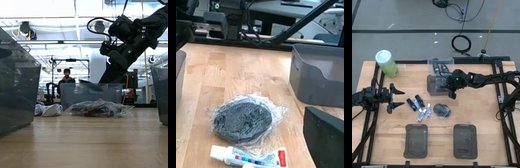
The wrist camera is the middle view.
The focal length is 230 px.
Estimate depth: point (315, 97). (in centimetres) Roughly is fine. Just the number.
48
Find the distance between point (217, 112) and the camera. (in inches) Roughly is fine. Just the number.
15
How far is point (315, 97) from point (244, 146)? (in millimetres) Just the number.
196
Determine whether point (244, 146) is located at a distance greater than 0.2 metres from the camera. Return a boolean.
True
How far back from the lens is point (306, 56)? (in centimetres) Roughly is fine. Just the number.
57
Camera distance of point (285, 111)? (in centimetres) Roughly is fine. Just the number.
44
